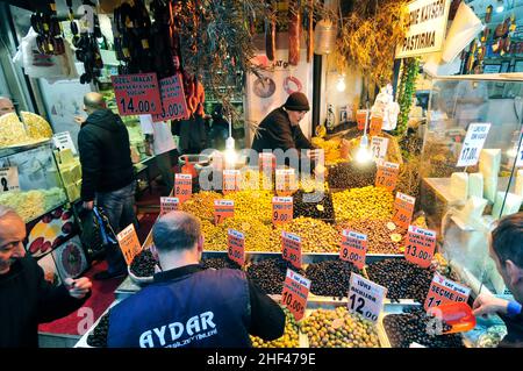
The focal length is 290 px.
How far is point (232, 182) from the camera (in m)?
3.22
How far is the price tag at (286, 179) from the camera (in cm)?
312.3
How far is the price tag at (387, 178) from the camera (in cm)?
311.7
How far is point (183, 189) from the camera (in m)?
3.18
